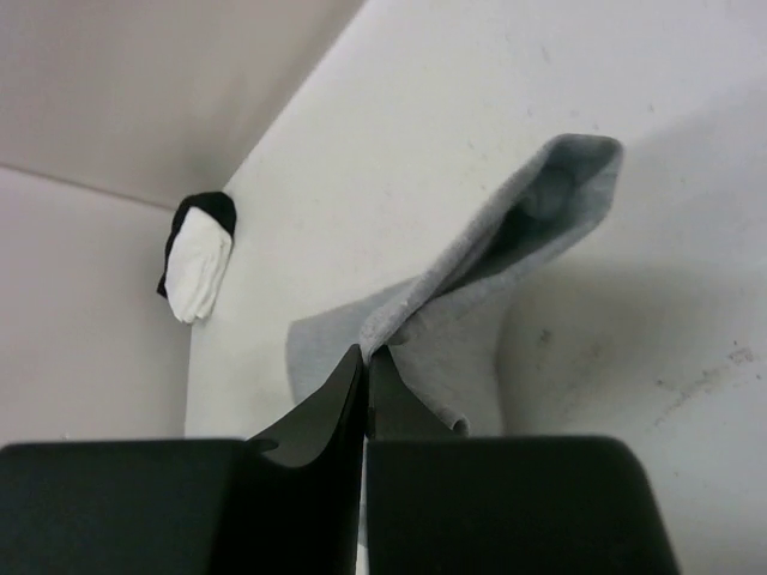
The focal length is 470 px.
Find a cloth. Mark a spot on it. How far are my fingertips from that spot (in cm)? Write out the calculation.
Where the fingertips would meet: at (369, 353), depth: about 14.9 cm
Cloth: at (198, 248), depth: about 77.3 cm
Forward = object depth - fingertip depth = 77.3 - 14.9 = 62.4 cm
Right of the fingertips: about -30.3 cm
Down from the fingertips: about -9.0 cm
Straight-line distance = sqrt(forward^2 + right^2 + down^2) = sqrt(62.4^2 + (-30.3)^2 + (-9.0)^2) = 69.9 cm
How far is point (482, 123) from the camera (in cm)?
34.9
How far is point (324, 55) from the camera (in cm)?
59.3
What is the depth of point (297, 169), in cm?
60.1
